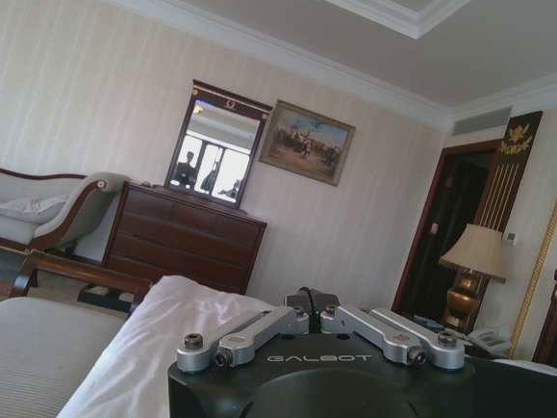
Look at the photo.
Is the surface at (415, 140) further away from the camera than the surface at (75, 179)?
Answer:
yep
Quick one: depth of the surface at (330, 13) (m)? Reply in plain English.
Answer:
Approximately 2.70m.
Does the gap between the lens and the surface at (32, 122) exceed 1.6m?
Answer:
yep
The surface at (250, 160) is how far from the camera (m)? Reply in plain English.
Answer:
Its depth is about 3.49m.
